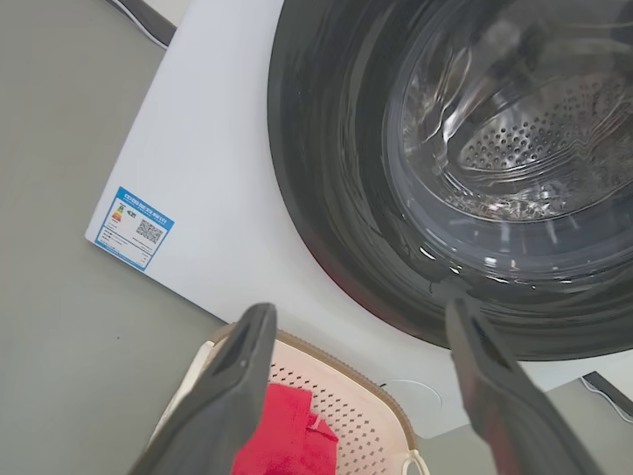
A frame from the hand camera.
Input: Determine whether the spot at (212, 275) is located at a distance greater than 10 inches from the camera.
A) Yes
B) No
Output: A)
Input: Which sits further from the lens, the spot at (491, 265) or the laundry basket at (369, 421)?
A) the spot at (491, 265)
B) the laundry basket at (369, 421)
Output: B)
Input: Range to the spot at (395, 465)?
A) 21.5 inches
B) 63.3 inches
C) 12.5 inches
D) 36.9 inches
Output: A)
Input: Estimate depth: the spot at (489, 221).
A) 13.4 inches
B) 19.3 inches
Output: B)
